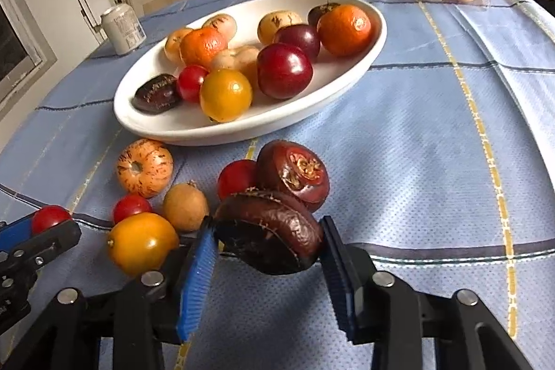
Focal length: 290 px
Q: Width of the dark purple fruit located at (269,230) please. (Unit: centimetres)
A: Close to 4.3 cm.
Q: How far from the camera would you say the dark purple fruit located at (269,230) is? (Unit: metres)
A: It's roughly 0.103 m from the lens.
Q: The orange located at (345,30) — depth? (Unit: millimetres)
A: Roughly 206 mm from the viewpoint.
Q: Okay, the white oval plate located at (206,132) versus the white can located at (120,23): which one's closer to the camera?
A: Closer: the white oval plate
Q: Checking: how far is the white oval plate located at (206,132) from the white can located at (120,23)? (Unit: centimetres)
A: Close to 40.2 cm.
